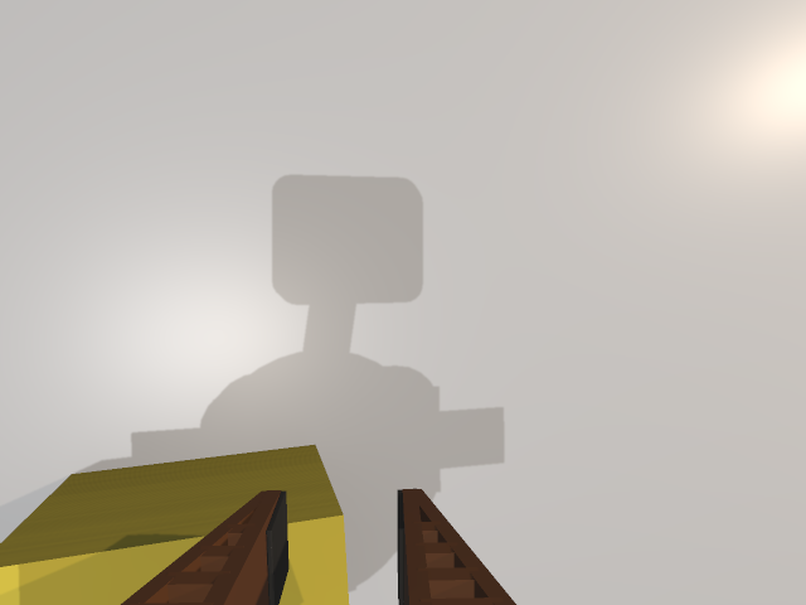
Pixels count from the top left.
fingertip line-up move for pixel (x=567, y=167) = right 3.0 inches / up 3.2 inches
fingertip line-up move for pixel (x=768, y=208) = right 6.5 inches / up 2.6 inches
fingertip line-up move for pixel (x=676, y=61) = right 4.8 inches / up 4.8 inches
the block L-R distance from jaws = left 1.7 inches
